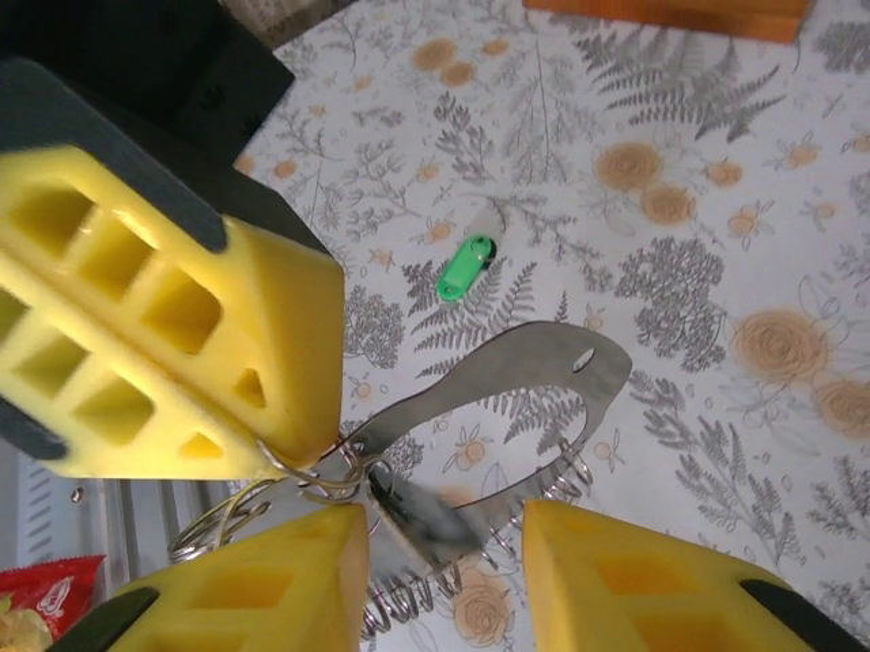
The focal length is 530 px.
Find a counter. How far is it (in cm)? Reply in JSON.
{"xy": [707, 341], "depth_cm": 28.0}
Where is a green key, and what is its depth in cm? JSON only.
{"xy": [465, 266], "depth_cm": 33.9}
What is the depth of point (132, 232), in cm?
8.0
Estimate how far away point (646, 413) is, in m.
0.27
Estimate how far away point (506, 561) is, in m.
0.26
